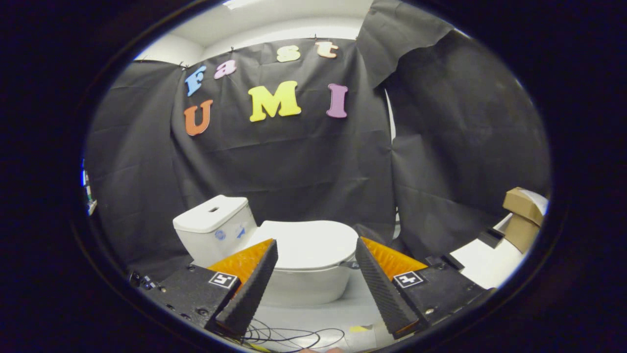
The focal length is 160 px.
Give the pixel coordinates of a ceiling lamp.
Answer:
(240, 4)

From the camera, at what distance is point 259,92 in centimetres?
98.2

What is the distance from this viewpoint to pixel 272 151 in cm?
112.9

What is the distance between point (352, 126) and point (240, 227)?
102.8 centimetres

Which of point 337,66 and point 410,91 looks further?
point 337,66

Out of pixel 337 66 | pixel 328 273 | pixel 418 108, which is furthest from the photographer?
pixel 337 66

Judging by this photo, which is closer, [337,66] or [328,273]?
[328,273]

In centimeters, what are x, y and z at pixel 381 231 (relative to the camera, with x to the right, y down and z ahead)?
(49.5, 46.7, 109.3)

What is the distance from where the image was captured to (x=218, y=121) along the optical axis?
1031 mm

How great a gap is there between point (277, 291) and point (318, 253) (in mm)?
280

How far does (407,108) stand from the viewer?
0.696 meters

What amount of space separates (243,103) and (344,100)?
2.568 feet

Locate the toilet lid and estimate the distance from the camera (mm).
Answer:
(306,242), 554 mm

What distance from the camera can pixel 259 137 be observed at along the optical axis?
1.088 m

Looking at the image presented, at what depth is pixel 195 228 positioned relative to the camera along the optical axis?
1.278 ft

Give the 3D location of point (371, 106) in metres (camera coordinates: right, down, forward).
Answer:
(0.374, -0.590, 0.958)

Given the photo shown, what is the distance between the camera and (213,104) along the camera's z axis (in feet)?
3.232

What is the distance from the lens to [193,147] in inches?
41.31

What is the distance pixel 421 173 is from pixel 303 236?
0.688 meters
